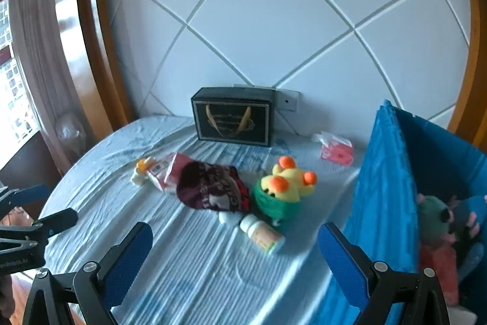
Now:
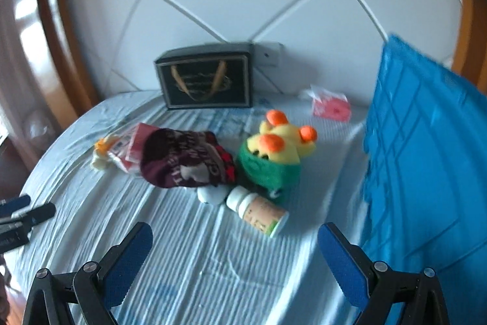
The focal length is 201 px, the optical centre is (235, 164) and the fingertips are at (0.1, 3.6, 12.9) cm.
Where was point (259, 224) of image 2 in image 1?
[262, 244]
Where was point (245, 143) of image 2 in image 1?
[259, 181]
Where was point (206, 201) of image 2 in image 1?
[225, 222]
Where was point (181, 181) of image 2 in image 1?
[208, 206]
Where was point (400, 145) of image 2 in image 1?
[367, 199]
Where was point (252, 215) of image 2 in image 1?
[257, 236]
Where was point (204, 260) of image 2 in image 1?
[218, 265]
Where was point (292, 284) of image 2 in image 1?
[280, 291]
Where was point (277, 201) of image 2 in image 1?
[278, 229]
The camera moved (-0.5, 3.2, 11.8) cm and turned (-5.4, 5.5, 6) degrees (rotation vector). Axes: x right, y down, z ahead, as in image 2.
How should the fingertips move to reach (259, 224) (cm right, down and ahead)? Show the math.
Match in image 1: (262, 244)
Lens distortion: too large to triangulate
Depth ≈ 30.7 cm
Right of the camera ≈ 3.8 cm
Down from the camera ≈ 9.5 cm
From the fingertips = (right, down, depth) - fingertips = (3.8, 9.5, 30.7) - (0.1, 3.6, 12.9) = (3.7, 5.9, 17.8) cm
Between the fingers? no
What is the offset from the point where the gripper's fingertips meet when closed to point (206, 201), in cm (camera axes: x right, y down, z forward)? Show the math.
Match in image 1: (225, 222)
Lens distortion: small
With the camera's turn undone = (225, 222) rotated by (5.4, -5.5, -6) degrees = (211, 204)
Parallax in x = 211 - 206 = 5 px, too small to triangulate
Depth ≈ 35.9 cm
Right of the camera ≈ -5.3 cm
Down from the camera ≈ 6.7 cm
From the fingertips = (right, down, depth) - fingertips = (-5.3, 6.7, 35.9) - (0.1, 3.6, 12.9) = (-5.4, 3.1, 23.0) cm
Between the fingers? no
